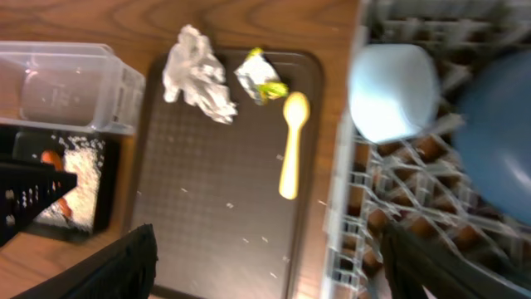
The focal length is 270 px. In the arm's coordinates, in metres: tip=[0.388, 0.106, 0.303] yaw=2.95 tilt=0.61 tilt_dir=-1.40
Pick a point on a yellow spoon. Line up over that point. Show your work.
Yellow spoon: pixel (295, 105)
Where the gripper would land: (314, 201)
Offset right in the image ≈ -0.025 m
Offset up in the image ≈ 0.143 m
Image right, in the arm's axes = (cos(yaw), sin(yaw)) = (cos(2.95), sin(2.95)) = (-0.982, 0.190)
Image up, in the arm's axes = (-sin(yaw), cos(yaw)) = (-0.190, -0.982)
Move = offset right × image right + offset up × image up = -0.025 × (-0.982, 0.190) + 0.143 × (-0.190, -0.982) = (-0.003, -0.145) m
Target = tip + move = (0.388, 0.106) + (-0.003, -0.145) = (0.385, -0.039) m
Length of the move = √((-0.003)² + (-0.145)²) = 0.145 m
Lined up before moving (within 0.02 m)? 0.145 ≥ 0.02, so no
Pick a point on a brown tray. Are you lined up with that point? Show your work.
Brown tray: pixel (227, 224)
Where the gripper would land: (314, 201)
Offset right in the image ≈ -0.133 m
Offset up in the image ≈ -0.038 m
Image right, in the arm's axes = (cos(yaw), sin(yaw)) = (cos(2.95), sin(2.95)) = (-0.982, 0.190)
Image up, in the arm's axes = (-sin(yaw), cos(yaw)) = (-0.190, -0.982)
Move = offset right × image right + offset up × image up = -0.133 × (-0.982, 0.190) + (-0.038) × (-0.190, -0.982) = (0.138, 0.012) m
Target = tip + move = (0.388, 0.106) + (0.138, 0.012) = (0.526, 0.118) m
Length of the move = √(0.138² + 0.012²) = 0.139 m
Lined up (within 0.02 m)? 0.139 ≥ 0.02, so no
